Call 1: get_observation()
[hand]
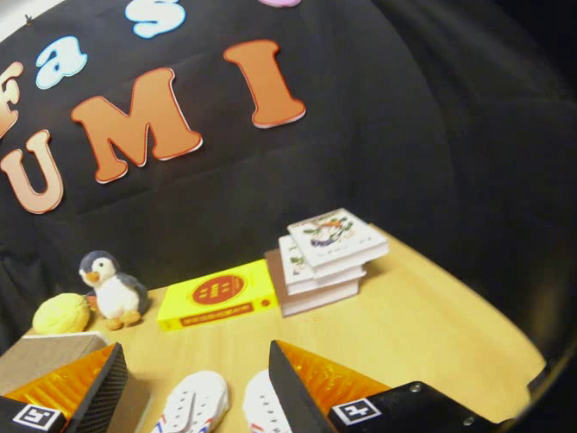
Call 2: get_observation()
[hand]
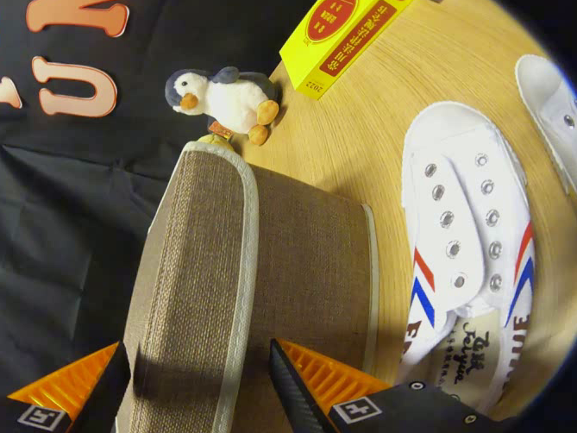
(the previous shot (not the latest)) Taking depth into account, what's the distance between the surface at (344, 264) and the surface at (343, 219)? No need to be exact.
approx. 204mm
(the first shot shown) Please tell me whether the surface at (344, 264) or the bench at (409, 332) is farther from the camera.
the surface at (344, 264)
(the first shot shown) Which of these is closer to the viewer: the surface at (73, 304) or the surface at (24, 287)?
the surface at (73, 304)
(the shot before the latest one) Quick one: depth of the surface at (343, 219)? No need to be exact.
approx. 699mm
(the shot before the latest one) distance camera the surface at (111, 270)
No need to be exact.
approx. 568mm
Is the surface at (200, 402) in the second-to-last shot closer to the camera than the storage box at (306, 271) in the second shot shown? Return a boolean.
false
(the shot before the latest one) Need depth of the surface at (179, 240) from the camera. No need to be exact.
approx. 813mm
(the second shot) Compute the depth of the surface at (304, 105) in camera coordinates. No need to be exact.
approx. 426mm
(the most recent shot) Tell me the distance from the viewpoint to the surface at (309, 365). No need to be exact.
approx. 114mm
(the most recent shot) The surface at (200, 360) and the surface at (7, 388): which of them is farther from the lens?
the surface at (7, 388)
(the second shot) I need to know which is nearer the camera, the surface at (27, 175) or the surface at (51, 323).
the surface at (51, 323)
